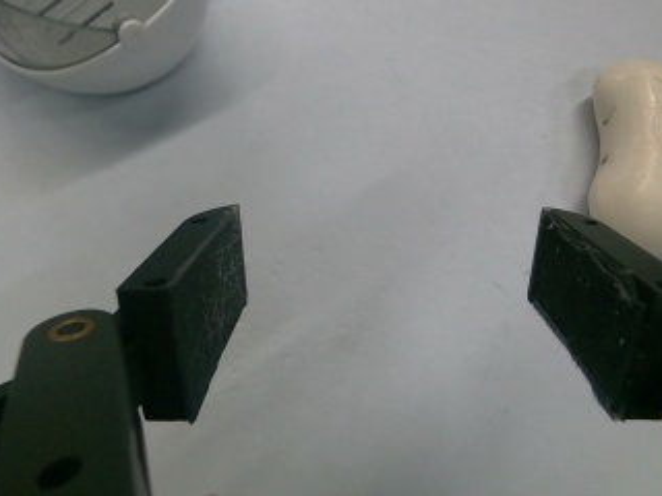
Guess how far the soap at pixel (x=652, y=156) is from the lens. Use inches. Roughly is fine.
I'd say 7 in.

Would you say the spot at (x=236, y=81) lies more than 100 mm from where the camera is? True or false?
True

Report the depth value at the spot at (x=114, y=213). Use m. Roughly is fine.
I'd say 0.18 m.

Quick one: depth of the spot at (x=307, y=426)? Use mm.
It's roughly 160 mm from the lens.

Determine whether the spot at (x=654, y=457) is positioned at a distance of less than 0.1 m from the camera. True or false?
False

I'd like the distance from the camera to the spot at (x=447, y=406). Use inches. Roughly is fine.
The camera is 7 in from the spot at (x=447, y=406).

